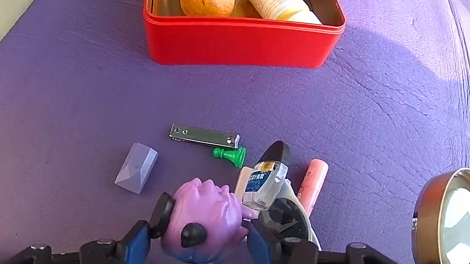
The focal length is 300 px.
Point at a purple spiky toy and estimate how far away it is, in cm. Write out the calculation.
Position in the image: (206, 224)
Opposite edges: (194, 263), (221, 187)
Apparent span = √((221 − 194)² + (263 − 187)²) = 81 px
True span ≈ 4.1 cm
Distance from the camera = focal length × true span / apparent span = 300 × 4.1 / 81 = 15.2 cm
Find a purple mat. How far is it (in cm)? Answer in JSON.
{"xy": [41, 96], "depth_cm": 26.8}
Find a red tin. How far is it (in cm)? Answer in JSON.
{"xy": [244, 42], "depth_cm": 25.2}
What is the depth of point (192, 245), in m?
0.13
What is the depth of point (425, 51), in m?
0.31
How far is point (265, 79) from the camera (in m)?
0.28
